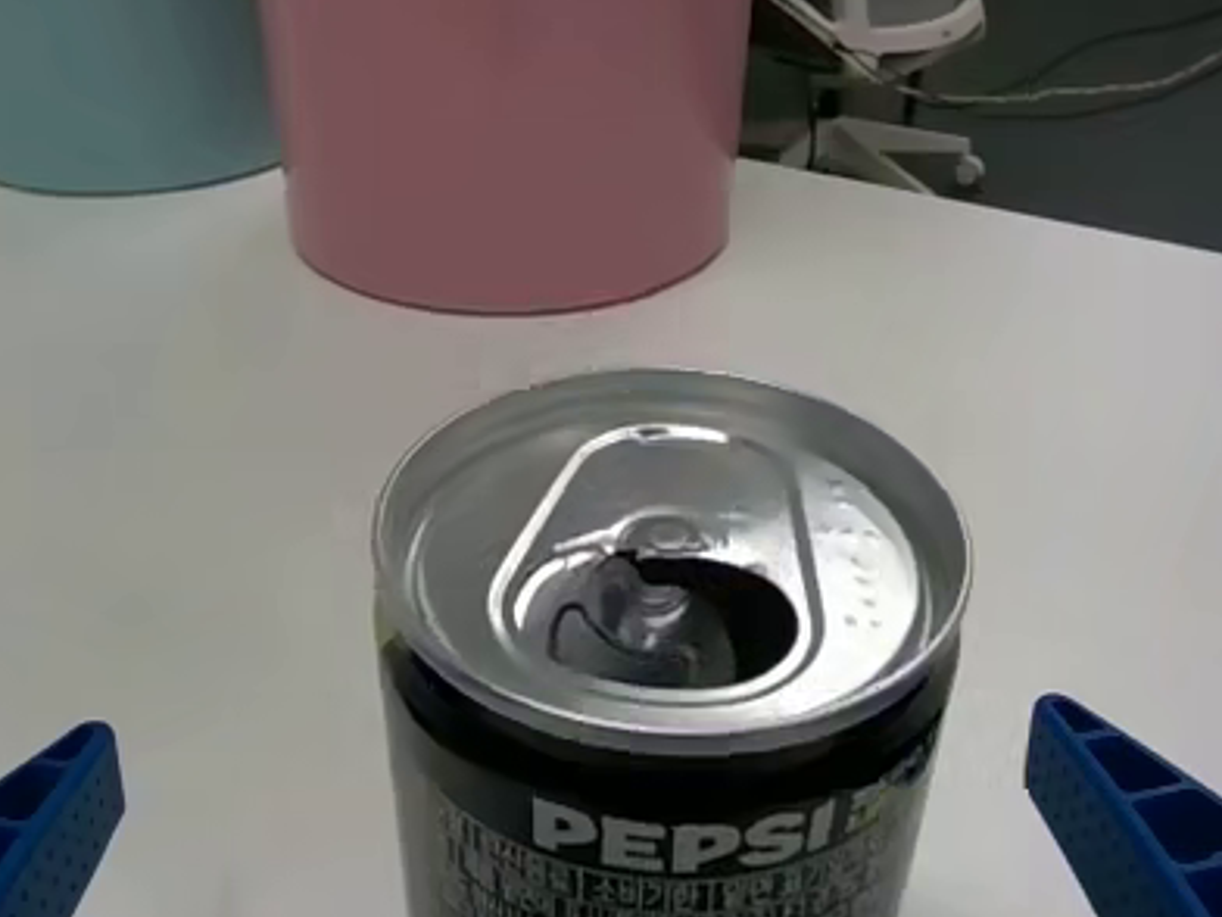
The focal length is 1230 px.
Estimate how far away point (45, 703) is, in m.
0.229
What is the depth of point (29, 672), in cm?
23.6
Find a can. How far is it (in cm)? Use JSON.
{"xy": [665, 734], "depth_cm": 8.8}
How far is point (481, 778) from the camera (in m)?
0.094
